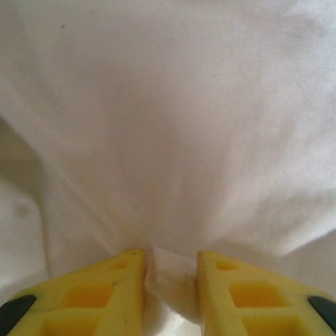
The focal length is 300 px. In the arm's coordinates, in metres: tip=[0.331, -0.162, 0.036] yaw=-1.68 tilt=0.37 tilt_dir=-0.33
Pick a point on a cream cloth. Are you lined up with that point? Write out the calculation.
Cream cloth: at (191, 123)
Going straight down, the gripper lands at: (171, 264)
Error right in the image ≈ 0.009 m
Error up in the image ≈ 0.044 m
Image right, in the arm's axes = (cos(yaw), sin(yaw)) = (cos(-1.68), sin(-1.68)) = (-0.109, -0.994)
Image up, in the arm's axes = (-sin(yaw), cos(yaw)) = (0.994, -0.109)
Move = error right × image right + error up × image up = 0.009 × (-0.109, -0.994) + 0.044 × (0.994, -0.109) = (0.043, -0.014) m
New position = tip + move = (0.331, -0.162) + (0.043, -0.014) = (0.374, -0.176) m
Length of the move = √(0.043² + (-0.014)²) = 0.045 m
Lined up (within 0.02 m)? 0.045 ≥ 0.02, so no
